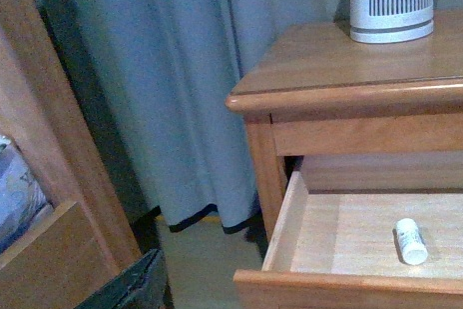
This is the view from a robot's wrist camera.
Question: State whether the drawer at (334, 305) appears left or right of the gripper.
Answer: Right.

Question: Is moving up or moving down in the wrist cam view what aims the gripper at the drawer at (334, 305)?
Answer: Down.

